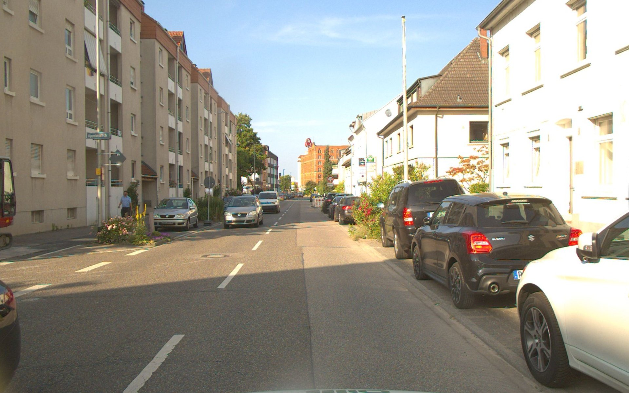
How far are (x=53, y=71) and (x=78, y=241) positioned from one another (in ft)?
27.7

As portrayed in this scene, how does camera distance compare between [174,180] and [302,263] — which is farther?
[174,180]

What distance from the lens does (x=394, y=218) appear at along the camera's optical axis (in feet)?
41.8

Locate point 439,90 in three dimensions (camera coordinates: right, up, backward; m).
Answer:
(8.23, 6.71, -36.35)

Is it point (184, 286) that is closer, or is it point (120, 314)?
point (120, 314)

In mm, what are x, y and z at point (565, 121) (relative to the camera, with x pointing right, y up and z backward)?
(7222, 2009, -15515)

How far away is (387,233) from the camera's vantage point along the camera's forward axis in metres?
14.7

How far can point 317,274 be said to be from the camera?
1022 centimetres

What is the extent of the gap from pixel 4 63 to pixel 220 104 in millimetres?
51310

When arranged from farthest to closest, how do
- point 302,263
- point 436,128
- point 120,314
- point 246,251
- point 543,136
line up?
point 436,128
point 543,136
point 246,251
point 302,263
point 120,314

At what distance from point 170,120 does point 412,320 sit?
3870cm

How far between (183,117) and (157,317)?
42.7 meters

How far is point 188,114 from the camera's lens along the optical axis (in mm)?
49096

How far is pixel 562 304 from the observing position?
3.97 m

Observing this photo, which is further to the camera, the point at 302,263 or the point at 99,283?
the point at 302,263

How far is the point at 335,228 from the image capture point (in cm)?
2377

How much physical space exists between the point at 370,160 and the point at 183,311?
159 ft

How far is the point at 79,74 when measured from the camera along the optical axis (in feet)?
81.3

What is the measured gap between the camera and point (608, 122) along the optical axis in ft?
45.4

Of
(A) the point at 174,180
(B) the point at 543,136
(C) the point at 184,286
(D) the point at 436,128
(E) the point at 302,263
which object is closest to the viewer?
(C) the point at 184,286

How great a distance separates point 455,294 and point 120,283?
5.66m

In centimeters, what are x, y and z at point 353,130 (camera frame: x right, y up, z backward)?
(476, 839, -7370)

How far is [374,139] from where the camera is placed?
61.3 m
